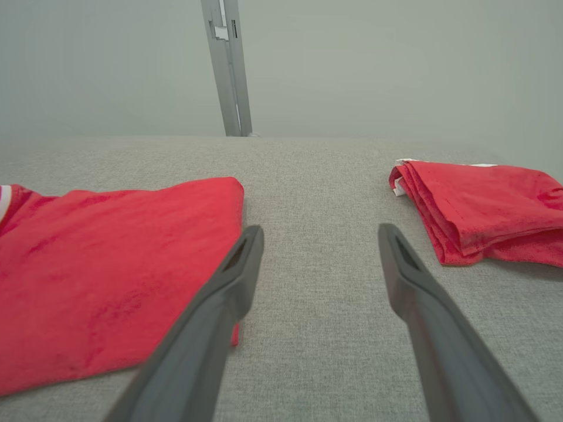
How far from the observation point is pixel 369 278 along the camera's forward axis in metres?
0.223

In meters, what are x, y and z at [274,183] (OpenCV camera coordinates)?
(-0.007, -0.031, 0.327)

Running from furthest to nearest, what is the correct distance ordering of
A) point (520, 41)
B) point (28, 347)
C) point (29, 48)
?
point (29, 48) > point (520, 41) > point (28, 347)

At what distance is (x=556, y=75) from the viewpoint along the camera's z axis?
22.10 inches

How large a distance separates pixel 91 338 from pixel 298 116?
623 millimetres

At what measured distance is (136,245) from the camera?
0.744 feet

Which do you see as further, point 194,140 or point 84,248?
point 194,140

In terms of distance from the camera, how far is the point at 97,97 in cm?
71.6

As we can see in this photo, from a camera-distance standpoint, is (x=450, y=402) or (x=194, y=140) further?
(x=194, y=140)

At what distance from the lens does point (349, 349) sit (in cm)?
18.5

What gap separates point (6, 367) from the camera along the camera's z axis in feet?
0.568

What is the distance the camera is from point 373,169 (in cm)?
35.1

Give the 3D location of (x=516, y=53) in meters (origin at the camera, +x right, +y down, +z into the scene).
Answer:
(0.496, -0.335, 0.546)

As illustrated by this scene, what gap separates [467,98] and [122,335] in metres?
0.762

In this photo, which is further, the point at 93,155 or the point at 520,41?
the point at 520,41

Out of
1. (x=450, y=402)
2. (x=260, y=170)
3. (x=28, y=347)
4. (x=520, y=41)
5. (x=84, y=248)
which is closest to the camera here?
(x=450, y=402)

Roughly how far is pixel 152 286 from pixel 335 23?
59.7cm

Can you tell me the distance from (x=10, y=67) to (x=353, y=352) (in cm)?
94.1

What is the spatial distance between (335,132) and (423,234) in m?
0.504

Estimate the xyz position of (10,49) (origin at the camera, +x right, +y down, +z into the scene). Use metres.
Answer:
(-0.606, -0.362, 0.660)

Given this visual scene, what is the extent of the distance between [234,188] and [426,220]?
0.186 metres

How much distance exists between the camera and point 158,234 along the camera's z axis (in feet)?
0.769

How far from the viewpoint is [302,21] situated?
575 millimetres
